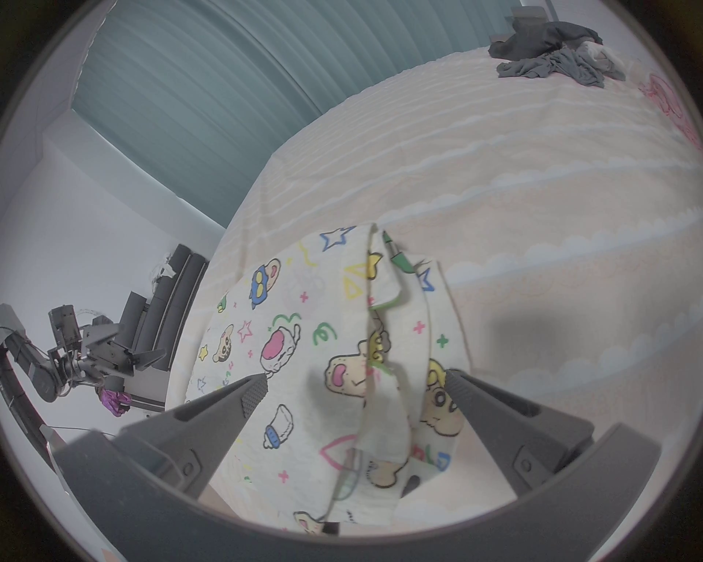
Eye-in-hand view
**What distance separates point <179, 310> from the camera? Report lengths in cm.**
139.1 cm.

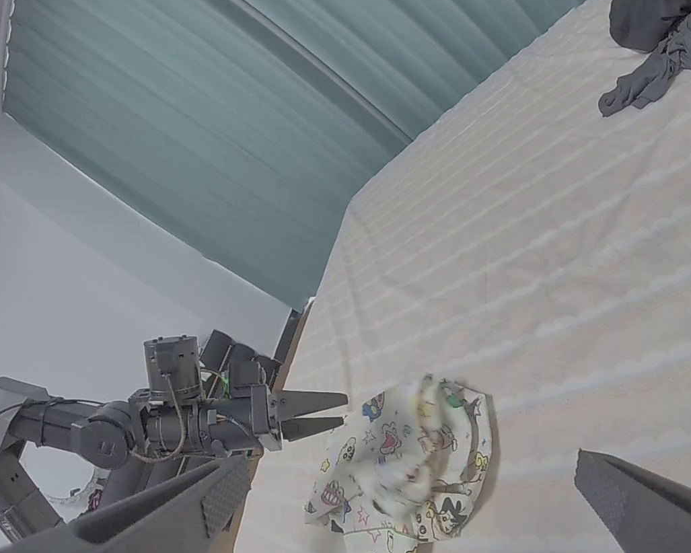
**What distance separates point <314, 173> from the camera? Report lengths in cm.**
190.7 cm.

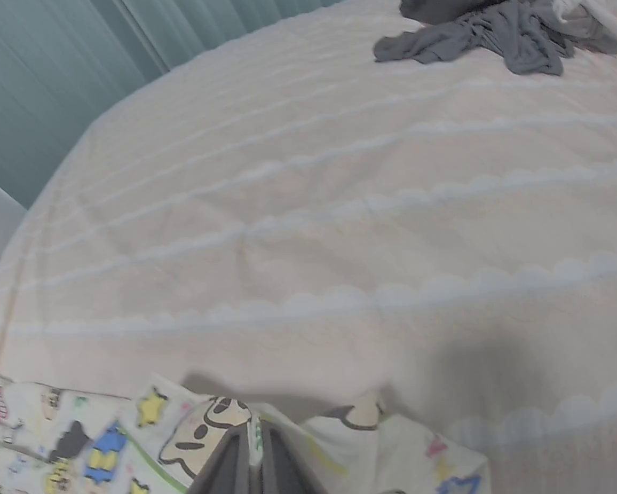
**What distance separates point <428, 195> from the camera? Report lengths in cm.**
19.8 cm.

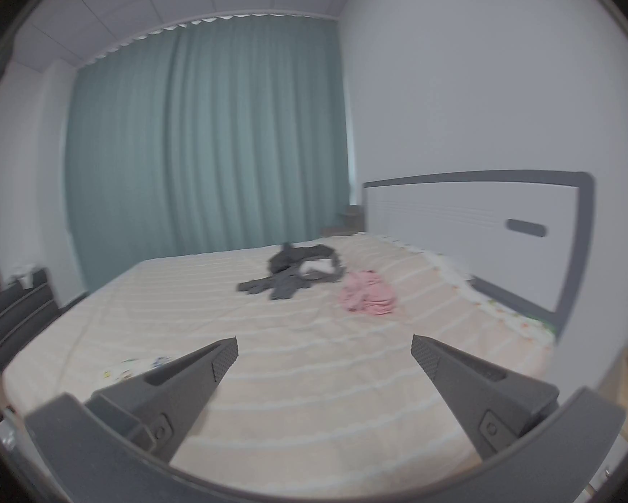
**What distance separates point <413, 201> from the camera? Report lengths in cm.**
94.5 cm.

